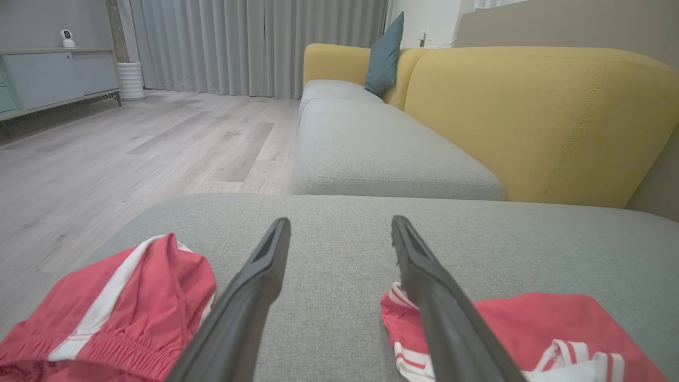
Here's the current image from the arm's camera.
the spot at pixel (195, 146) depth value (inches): 64.3
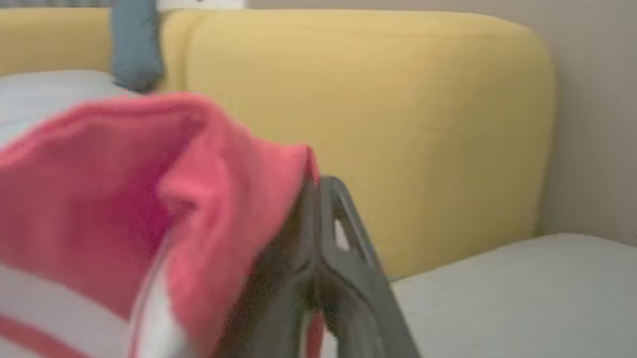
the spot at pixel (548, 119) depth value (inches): 30.5
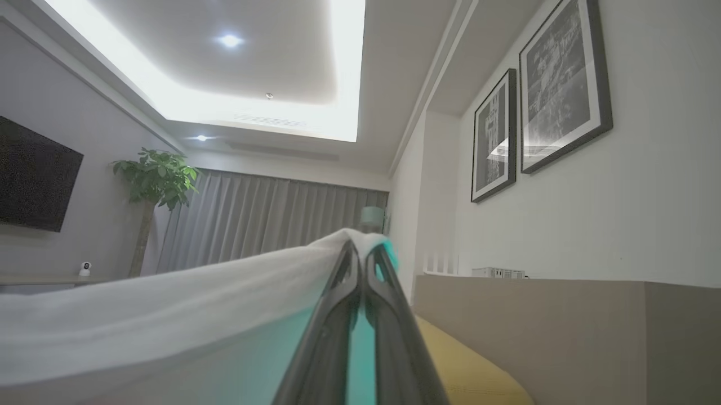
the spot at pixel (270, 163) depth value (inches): 157.1
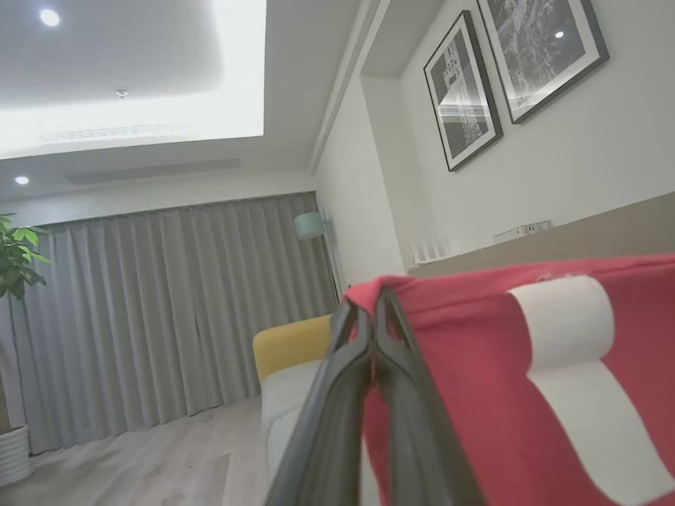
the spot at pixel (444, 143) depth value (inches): 73.3
